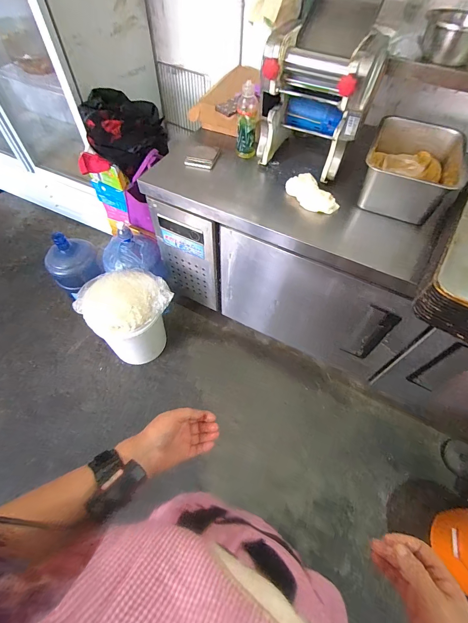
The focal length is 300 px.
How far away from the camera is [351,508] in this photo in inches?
45.94

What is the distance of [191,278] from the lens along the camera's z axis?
136.0 cm

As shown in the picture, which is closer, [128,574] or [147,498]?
[128,574]

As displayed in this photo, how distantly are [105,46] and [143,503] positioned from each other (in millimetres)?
1835

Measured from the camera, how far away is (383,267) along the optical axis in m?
1.022

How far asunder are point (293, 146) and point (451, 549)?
152.7 cm

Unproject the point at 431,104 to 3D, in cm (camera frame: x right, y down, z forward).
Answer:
(74.5, -78.4, 112.2)

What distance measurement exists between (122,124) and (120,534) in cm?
146.8

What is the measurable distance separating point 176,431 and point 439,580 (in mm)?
361

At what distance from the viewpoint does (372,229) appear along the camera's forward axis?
38.60 inches

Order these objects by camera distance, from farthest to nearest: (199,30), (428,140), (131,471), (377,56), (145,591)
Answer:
(199,30) > (428,140) > (377,56) > (131,471) > (145,591)

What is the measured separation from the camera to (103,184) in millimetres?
1374

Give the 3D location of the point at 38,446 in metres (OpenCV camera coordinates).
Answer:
(-0.856, 0.590, 1.299)

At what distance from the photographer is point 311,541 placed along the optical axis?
115.4cm

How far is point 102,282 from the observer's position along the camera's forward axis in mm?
1222

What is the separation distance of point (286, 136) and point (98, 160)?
806 millimetres

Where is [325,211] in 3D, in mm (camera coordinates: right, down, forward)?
(288, -315, 936)

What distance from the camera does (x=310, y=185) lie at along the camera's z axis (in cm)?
94.7

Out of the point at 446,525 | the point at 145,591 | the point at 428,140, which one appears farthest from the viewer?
the point at 446,525

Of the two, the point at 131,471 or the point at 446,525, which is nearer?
the point at 131,471

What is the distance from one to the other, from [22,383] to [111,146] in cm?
120.5

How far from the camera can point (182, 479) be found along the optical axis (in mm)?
1181
